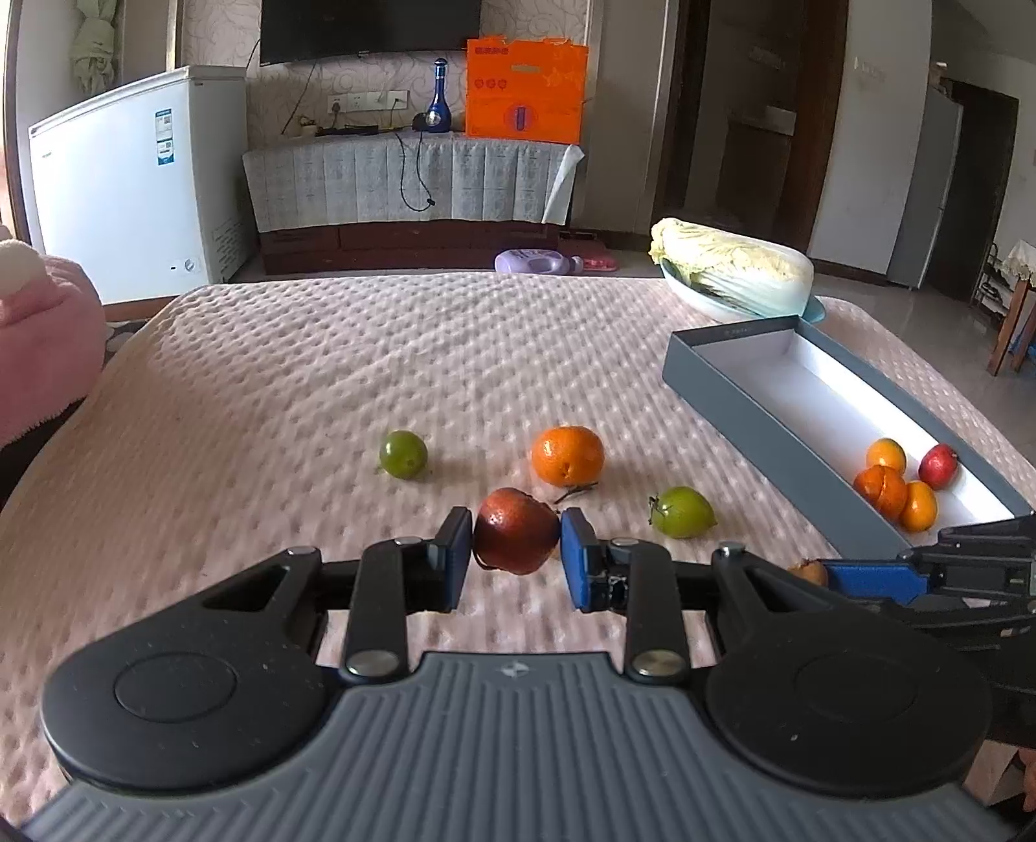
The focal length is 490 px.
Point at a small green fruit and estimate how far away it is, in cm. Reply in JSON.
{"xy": [403, 454], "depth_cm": 26.2}
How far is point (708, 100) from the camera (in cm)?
281.7
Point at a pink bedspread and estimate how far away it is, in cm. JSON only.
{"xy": [324, 363], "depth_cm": 36.2}
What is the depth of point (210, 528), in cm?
22.2
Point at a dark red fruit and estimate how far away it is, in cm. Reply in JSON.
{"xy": [517, 532], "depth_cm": 15.4}
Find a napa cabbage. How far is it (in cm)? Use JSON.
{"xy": [732, 273], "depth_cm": 47.8}
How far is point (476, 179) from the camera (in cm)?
158.9
